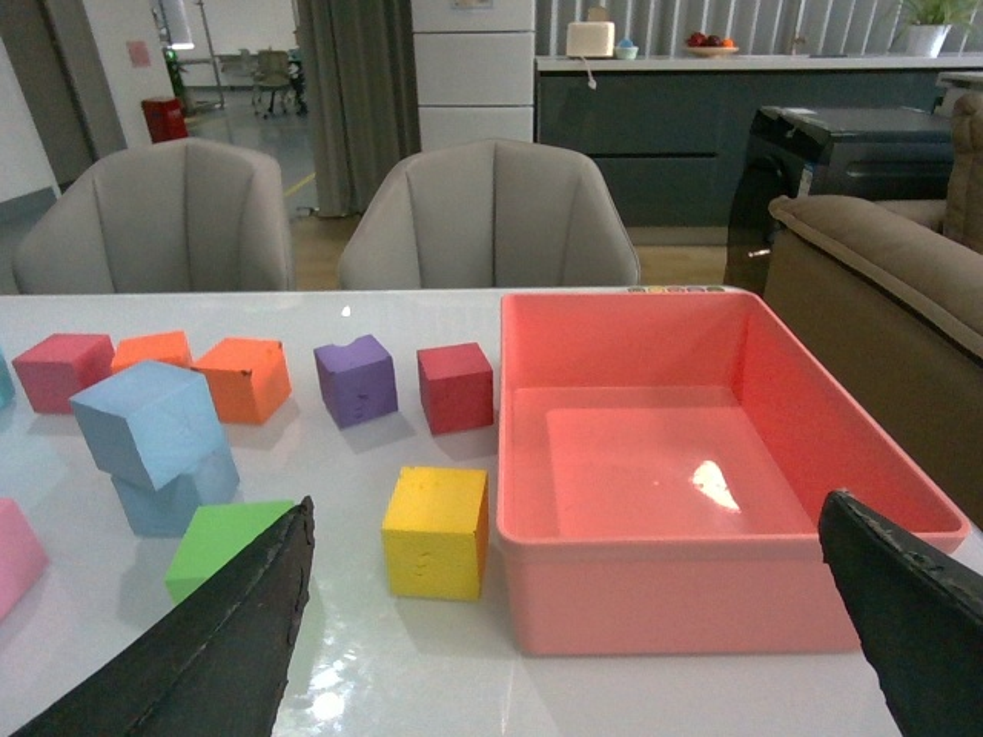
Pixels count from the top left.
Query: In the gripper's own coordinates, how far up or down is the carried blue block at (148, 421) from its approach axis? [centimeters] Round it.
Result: The TCP, moving up or down in the tool frame to center on the carried blue block at (148, 421), needs to go 15 cm down.
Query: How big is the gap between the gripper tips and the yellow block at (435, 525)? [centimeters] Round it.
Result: Right now, the yellow block at (435, 525) is 29 cm from the gripper tips.
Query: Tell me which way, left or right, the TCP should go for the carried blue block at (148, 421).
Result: To center on the carried blue block at (148, 421), the arm must translate left.
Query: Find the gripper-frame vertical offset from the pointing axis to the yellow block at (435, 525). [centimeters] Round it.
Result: The up/down offset of the yellow block at (435, 525) from the tool axis, in the gripper frame, is 20 cm down.
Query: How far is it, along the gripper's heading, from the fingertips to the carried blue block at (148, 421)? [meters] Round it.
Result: Along where the gripper points, the separation between its tips and the carried blue block at (148, 421) is 0.25 m.
